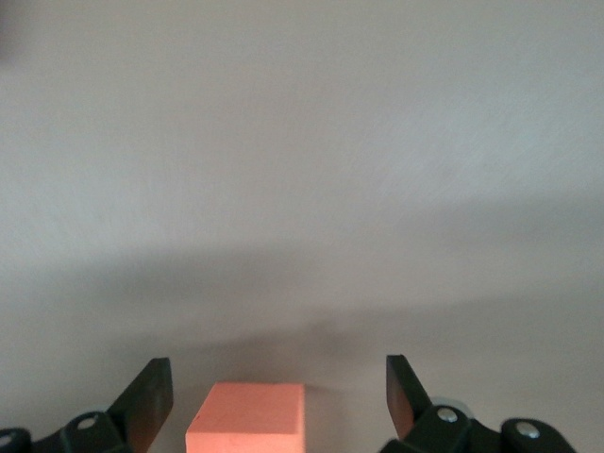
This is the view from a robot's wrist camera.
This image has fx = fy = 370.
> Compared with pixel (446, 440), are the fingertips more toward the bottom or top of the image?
The fingertips are nearer the top of the image than pixel (446, 440).
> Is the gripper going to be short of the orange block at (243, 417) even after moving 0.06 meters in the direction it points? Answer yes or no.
no
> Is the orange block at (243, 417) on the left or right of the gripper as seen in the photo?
It's left for the orange block at (243, 417).
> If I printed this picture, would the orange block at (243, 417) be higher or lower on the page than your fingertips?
The orange block at (243, 417) is lower in the picture.
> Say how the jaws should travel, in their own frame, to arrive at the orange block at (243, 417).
Move the gripper 0.024 meters to the left, 0.055 meters down and 0.040 meters forward.
